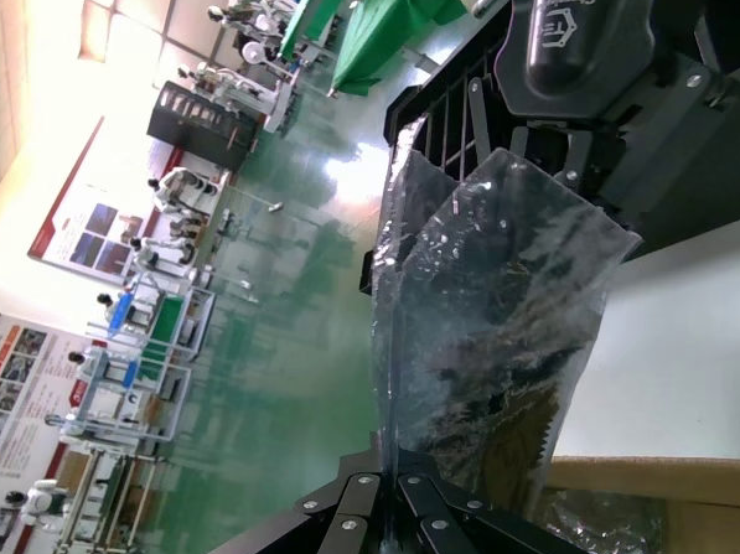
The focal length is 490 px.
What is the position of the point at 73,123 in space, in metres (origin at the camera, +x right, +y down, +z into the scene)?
(-4.292, -2.227, 6.900)

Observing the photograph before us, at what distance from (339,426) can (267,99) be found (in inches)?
194.55

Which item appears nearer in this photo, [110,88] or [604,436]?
[604,436]

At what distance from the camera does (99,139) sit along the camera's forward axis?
22.897ft

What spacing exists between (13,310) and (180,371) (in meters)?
2.340

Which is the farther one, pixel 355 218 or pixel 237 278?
pixel 237 278

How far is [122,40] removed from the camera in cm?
680.3

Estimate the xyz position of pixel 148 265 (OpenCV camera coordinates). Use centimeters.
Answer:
(-280.9, -14.2, 610.8)

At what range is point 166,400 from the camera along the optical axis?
234.02 inches

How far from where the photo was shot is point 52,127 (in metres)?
6.812

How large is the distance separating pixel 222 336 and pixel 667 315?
5513 mm

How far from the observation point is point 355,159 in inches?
149.48

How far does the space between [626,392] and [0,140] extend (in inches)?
304.36

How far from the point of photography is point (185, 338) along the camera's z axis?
20.020ft

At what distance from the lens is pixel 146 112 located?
23.561 ft

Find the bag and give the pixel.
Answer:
[492, 334]

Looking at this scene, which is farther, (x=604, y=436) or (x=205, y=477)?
(x=205, y=477)

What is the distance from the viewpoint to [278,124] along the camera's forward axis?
6261 millimetres
